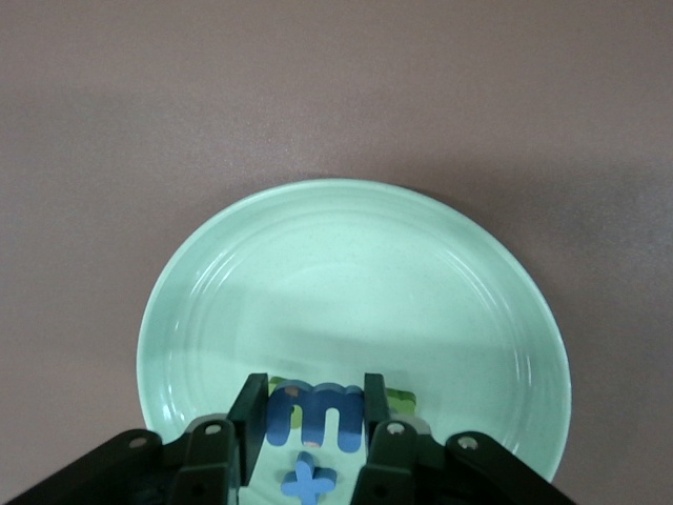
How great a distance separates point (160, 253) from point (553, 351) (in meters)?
0.195

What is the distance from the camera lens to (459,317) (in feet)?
0.630

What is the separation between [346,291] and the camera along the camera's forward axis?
20.0cm

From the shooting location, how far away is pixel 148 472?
0.342ft

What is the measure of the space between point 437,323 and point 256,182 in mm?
112

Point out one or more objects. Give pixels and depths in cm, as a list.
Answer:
- green plate (347, 264): 19.7 cm

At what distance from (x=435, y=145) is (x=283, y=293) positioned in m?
0.101

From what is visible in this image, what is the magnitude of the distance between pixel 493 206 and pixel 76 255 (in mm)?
221

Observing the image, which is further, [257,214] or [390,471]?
[257,214]

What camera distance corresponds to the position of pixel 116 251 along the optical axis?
220mm

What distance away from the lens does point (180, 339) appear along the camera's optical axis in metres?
0.206

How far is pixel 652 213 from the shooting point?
0.177 m

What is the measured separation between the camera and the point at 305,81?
189 millimetres

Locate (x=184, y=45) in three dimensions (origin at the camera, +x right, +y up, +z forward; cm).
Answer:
(-7.5, 10.2, 19.5)

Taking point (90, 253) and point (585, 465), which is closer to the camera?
point (585, 465)

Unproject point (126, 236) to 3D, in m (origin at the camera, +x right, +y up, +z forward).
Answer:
(-0.114, 0.011, 0.217)

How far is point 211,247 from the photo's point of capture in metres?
0.190
